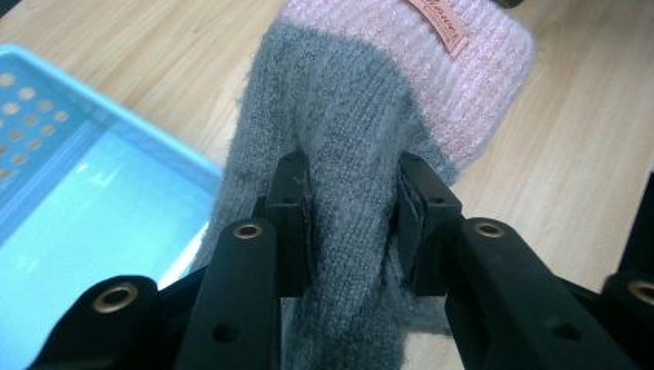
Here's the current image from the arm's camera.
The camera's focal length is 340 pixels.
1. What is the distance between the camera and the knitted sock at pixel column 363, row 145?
93 mm.
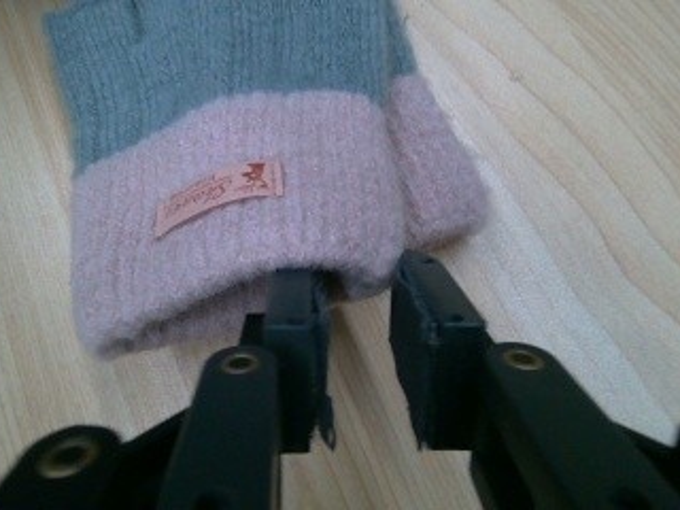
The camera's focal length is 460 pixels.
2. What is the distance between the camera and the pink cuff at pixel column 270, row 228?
95 mm.
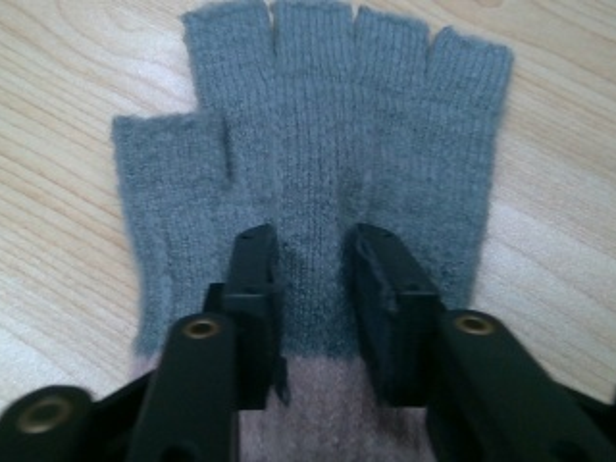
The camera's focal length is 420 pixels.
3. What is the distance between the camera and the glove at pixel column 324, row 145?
100 mm.
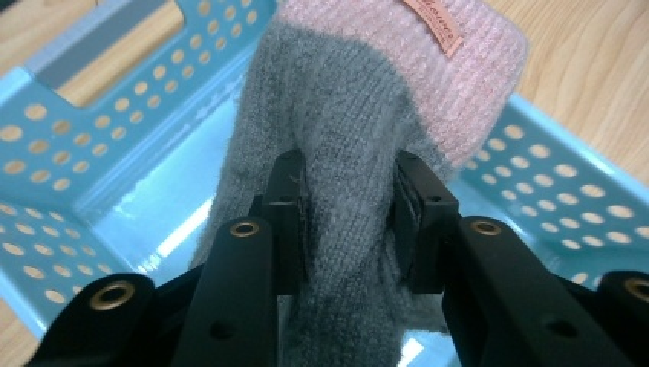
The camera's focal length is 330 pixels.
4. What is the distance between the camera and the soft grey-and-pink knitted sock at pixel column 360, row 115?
95 mm.
